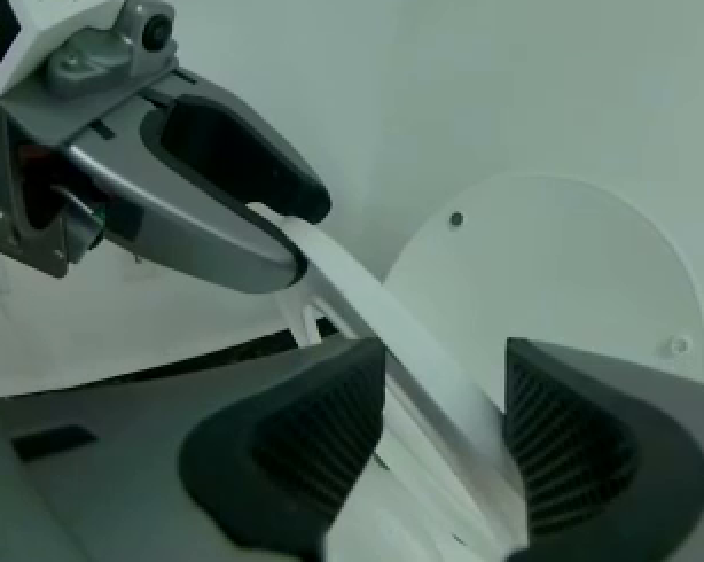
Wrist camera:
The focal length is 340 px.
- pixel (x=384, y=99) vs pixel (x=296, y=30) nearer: pixel (x=296, y=30)
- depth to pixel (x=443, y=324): 16 inches
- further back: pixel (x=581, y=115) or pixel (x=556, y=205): pixel (x=581, y=115)
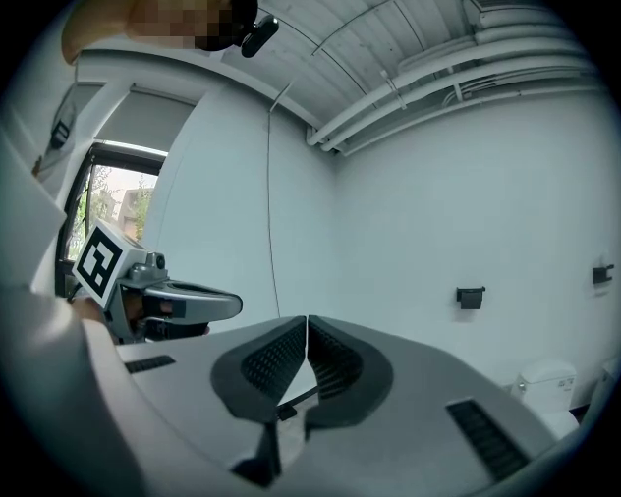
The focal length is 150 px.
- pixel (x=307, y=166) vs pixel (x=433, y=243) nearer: pixel (x=433, y=243)
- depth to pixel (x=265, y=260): 40 inches
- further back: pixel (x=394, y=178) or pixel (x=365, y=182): pixel (x=365, y=182)
